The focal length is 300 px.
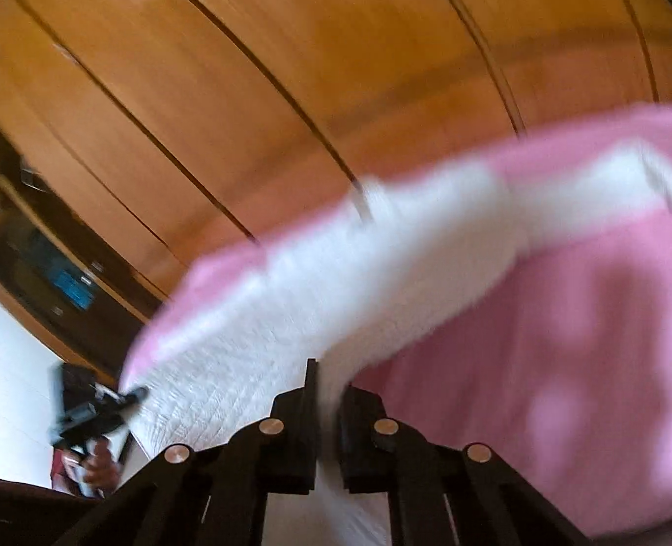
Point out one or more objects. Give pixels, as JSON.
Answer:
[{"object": "dark open shelf niche", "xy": [43, 270]}, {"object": "sweater", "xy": [323, 300]}, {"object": "pink bedspread", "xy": [569, 359]}]

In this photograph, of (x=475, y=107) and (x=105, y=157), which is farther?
(x=105, y=157)

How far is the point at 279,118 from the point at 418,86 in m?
0.307

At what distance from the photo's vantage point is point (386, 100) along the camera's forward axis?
1.724 ft

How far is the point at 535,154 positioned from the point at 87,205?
5.136 feet

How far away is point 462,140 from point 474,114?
6.6cm

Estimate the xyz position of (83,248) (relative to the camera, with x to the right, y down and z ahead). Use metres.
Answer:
(-1.707, -0.203, 1.531)

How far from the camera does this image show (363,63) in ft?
1.527

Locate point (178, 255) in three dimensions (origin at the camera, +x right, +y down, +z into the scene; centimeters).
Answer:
(-64.1, -7.9, 112.2)

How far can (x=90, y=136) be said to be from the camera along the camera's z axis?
0.700 meters

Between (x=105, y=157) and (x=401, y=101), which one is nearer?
(x=401, y=101)

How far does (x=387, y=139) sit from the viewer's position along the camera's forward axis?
0.600 m

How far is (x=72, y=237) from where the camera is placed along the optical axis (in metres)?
1.471

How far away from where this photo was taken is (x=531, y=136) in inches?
17.69

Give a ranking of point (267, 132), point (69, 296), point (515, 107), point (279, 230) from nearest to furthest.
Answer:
point (515, 107) → point (267, 132) → point (279, 230) → point (69, 296)

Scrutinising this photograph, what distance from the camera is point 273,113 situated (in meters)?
0.599

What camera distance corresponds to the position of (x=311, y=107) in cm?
57.3

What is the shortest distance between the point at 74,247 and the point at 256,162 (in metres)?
1.742
